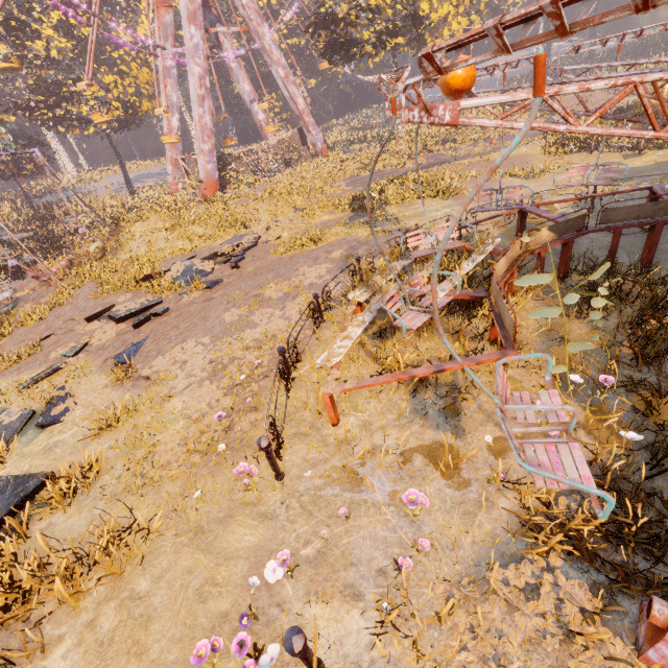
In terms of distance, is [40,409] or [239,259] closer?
[40,409]

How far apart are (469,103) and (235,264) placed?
11606mm

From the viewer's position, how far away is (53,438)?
6711 millimetres

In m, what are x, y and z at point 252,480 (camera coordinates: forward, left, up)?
(4.45, 1.09, -1.96)

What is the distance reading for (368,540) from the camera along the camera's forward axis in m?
3.63

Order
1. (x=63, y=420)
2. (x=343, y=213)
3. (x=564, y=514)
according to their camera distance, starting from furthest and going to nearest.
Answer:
(x=343, y=213) → (x=63, y=420) → (x=564, y=514)

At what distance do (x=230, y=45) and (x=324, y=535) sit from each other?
45.6m

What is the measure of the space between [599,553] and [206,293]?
1162cm

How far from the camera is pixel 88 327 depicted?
37.1ft

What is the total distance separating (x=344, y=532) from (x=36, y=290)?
23.9 meters

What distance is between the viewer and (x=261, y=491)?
4.38 m

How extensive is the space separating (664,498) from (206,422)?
5826 mm

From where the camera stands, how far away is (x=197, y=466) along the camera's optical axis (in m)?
4.93

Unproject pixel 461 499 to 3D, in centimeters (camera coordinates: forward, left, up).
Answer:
(377, -144, -187)

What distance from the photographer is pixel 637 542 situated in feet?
10.2

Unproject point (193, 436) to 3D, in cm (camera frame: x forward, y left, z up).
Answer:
(519, 218, -160)

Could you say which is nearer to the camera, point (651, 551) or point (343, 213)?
point (651, 551)

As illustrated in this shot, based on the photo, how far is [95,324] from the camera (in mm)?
11453

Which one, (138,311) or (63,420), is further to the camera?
(138,311)

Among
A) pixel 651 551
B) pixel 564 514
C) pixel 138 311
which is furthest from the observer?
pixel 138 311

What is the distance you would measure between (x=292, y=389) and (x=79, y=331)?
9480 mm

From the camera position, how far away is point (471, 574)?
317cm

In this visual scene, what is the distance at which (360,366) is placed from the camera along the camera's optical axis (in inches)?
240
